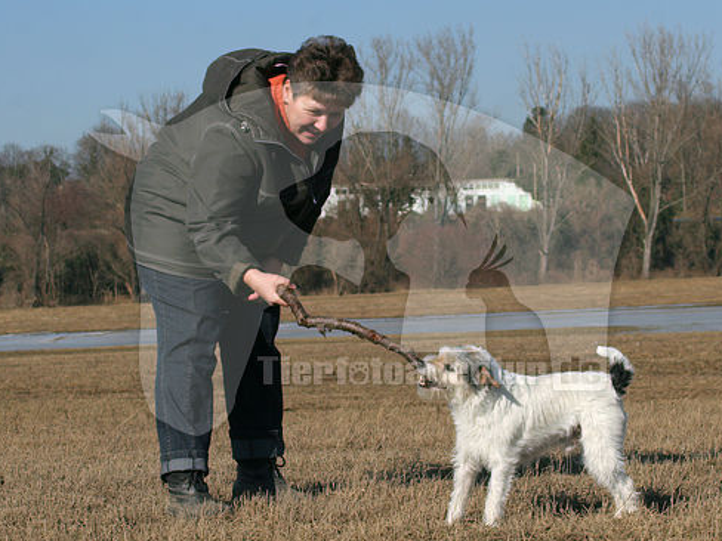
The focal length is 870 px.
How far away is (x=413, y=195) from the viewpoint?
62.3 ft

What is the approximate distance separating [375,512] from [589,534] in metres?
1.32

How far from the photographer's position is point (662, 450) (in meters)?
7.46

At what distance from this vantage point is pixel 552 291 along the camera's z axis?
20.1 m

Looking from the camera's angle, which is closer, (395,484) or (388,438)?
(395,484)

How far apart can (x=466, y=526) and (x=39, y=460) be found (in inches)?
170

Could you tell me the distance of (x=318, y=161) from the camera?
5.53 m

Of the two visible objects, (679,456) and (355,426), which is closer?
(679,456)

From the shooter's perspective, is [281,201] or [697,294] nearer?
[281,201]

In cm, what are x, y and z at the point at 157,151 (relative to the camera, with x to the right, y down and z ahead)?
(-129, -75, 552)

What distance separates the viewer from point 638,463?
21.9 ft

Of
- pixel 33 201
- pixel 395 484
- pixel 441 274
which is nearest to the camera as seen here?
pixel 395 484

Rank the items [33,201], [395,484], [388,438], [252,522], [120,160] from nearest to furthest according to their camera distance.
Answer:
1. [252,522]
2. [395,484]
3. [388,438]
4. [120,160]
5. [33,201]

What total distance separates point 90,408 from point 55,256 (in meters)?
27.0

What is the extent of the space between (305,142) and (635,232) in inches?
1465

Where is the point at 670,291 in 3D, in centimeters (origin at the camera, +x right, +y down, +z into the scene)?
(1131, 78, 3166)

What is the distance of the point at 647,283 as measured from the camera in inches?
1462

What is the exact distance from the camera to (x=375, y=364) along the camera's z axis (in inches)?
613

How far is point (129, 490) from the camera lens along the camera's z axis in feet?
20.3

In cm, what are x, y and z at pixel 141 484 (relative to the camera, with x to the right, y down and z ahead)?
(-163, 158, 643)

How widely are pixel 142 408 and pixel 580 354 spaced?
6.78 meters

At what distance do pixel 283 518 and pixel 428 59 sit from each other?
78.7ft

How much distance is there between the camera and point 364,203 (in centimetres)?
2111
